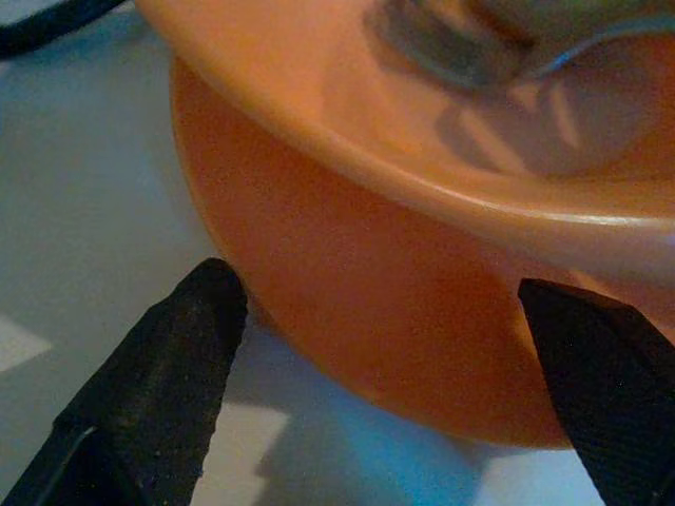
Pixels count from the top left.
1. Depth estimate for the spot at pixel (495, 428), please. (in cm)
9 centimetres
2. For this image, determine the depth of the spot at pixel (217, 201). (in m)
0.09 metres
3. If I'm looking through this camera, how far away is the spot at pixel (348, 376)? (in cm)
9 centimetres
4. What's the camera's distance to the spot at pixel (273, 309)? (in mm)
95 millimetres
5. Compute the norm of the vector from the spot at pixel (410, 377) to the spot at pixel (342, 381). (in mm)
15 millimetres
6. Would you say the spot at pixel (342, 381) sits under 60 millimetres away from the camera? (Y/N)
N
